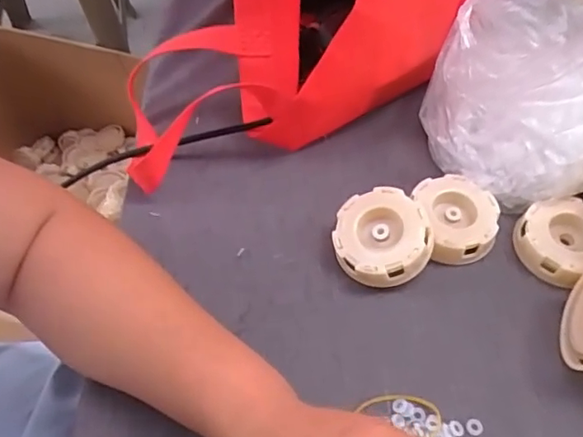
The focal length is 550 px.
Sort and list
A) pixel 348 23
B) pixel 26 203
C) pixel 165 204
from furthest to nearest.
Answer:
pixel 165 204 > pixel 348 23 > pixel 26 203

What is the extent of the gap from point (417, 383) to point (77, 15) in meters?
1.46

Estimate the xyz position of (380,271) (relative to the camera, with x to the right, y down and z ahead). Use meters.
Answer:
(0.059, 0.035, 0.359)

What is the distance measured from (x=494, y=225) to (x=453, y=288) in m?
0.05

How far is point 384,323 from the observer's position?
362 millimetres

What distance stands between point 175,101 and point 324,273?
205mm

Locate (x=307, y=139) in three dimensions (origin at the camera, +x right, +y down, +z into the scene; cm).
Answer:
(1.3, -6.3, 43.8)

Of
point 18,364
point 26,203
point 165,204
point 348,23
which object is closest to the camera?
point 26,203

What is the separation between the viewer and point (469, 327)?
0.36m

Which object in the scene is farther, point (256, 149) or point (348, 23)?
point (256, 149)

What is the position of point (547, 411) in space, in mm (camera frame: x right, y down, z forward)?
(154, 116, 325)

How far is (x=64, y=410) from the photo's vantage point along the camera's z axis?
400 millimetres

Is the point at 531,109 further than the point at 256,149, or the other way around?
the point at 256,149

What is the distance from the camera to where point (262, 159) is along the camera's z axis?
1.446ft

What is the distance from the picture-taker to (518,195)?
0.40 m

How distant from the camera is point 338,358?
349 millimetres

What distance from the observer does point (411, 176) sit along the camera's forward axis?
1.423ft

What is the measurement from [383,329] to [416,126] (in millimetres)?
175

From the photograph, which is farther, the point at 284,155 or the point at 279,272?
the point at 284,155

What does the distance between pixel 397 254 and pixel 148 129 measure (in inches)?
8.49

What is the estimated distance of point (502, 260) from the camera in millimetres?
387

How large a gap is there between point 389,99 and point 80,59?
2.479ft

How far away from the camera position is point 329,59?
0.37m
